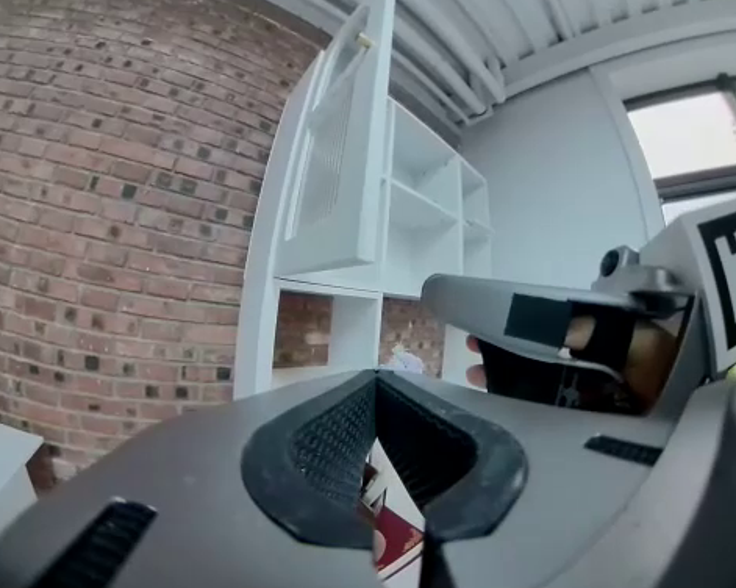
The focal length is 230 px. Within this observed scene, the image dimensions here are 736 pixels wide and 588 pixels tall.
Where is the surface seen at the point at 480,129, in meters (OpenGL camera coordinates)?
(0.844, 1.196, -1.379)

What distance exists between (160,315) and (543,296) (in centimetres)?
76.7

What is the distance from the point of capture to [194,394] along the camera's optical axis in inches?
22.77

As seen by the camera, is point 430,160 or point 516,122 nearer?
point 430,160

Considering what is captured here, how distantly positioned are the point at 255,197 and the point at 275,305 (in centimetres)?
43.9

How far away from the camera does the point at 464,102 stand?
44.69 inches

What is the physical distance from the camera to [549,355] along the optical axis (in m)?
0.09

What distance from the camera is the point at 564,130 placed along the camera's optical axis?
94.0 cm

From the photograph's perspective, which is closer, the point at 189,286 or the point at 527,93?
the point at 189,286

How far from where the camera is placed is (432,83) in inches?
40.35

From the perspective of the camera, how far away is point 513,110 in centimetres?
117.9

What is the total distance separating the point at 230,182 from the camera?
0.61 metres

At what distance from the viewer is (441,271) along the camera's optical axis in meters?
0.92

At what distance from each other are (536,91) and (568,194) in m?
0.83

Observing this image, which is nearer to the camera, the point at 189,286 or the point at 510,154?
the point at 189,286

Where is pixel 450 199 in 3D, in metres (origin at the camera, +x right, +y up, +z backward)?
(0.346, 0.386, -0.892)

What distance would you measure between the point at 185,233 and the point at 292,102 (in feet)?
1.62
